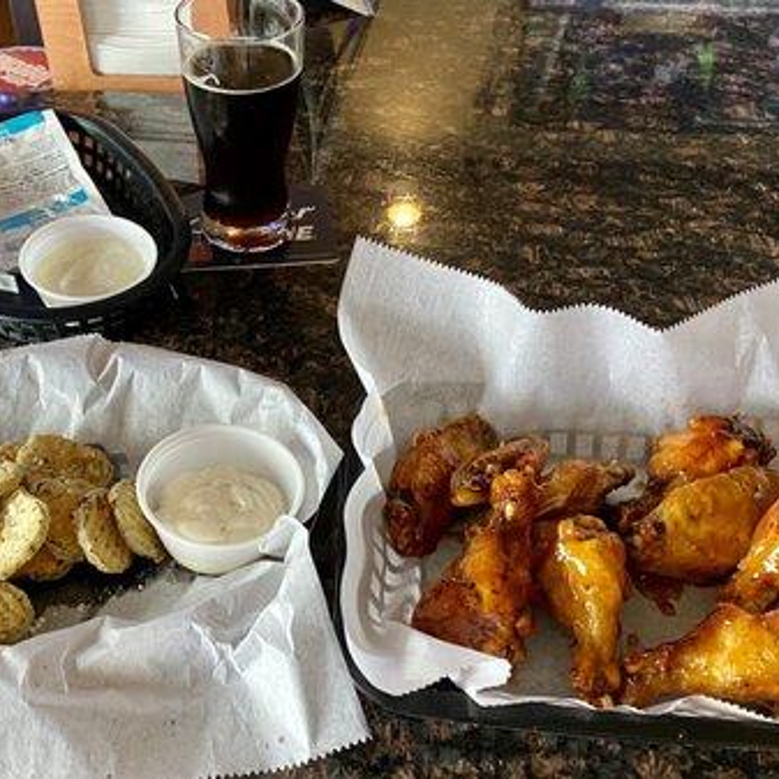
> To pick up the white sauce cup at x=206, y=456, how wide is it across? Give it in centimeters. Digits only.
6.7
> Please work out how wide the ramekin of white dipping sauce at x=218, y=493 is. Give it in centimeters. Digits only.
7.0
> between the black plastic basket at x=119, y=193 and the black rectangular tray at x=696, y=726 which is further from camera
black plastic basket
